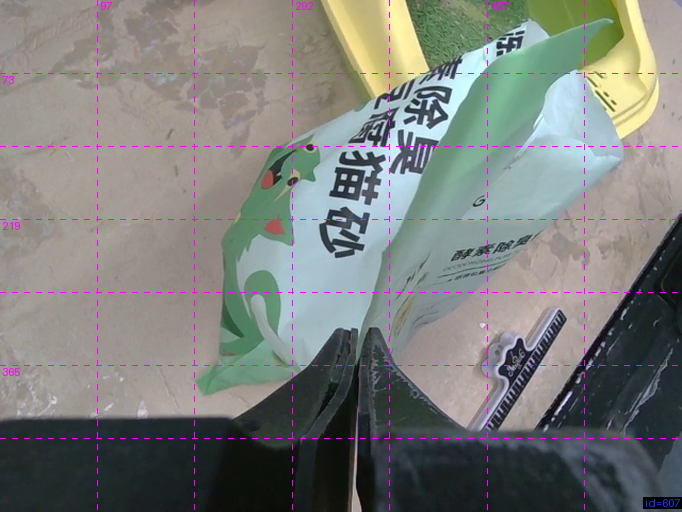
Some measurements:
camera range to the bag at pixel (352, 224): 233 mm
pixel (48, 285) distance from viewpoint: 368 mm
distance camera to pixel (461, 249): 228 mm
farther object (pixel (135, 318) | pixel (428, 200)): pixel (135, 318)
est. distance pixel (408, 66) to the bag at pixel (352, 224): 170 mm
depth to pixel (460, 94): 227 mm
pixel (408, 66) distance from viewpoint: 339 mm
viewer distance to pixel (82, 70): 415 mm
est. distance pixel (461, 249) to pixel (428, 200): 104 mm
